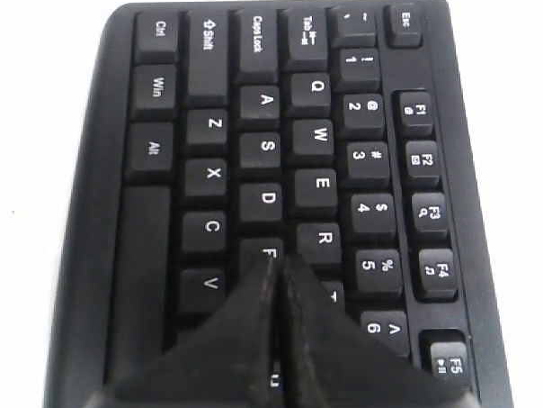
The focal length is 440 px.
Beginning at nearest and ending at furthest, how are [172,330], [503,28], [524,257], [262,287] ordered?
[262,287] → [172,330] → [524,257] → [503,28]

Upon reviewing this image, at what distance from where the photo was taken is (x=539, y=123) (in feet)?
0.596

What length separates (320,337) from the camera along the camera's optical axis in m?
0.075

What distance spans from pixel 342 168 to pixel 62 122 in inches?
4.47

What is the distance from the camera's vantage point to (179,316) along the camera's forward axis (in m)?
0.143

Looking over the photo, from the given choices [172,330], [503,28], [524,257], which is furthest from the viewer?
[503,28]

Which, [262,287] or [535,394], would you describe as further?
[535,394]

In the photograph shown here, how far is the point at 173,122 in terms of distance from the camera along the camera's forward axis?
0.160 m

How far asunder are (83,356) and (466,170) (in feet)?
0.464

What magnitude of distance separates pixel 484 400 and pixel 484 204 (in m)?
0.071

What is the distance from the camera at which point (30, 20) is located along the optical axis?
0.625ft

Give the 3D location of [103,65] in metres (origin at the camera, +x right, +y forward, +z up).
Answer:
(-0.065, 0.171, 0.054)

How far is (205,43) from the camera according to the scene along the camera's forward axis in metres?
0.167

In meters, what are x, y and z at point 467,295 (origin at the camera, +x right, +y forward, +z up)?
(0.063, 0.146, -0.030)

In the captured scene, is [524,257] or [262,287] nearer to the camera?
[262,287]

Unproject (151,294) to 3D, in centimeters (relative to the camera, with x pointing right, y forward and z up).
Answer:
(-3.8, 14.4, -2.9)

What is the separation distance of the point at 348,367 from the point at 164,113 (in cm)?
12.2

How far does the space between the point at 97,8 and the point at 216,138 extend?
3.59 inches

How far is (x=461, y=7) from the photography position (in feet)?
0.641

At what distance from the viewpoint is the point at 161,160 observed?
15.5cm

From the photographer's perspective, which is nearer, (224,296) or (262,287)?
(262,287)

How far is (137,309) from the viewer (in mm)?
143

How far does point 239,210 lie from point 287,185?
0.062 feet
